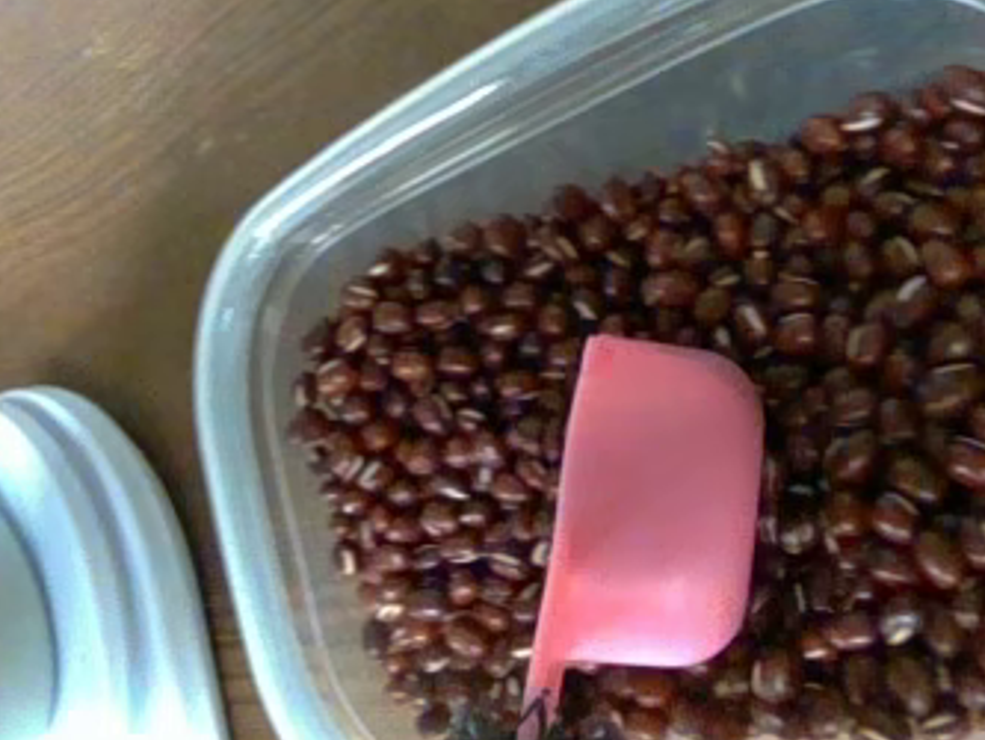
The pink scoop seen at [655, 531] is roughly 2 centimetres across.
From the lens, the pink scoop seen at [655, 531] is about 11 centimetres away.
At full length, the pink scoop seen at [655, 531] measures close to 4 centimetres.
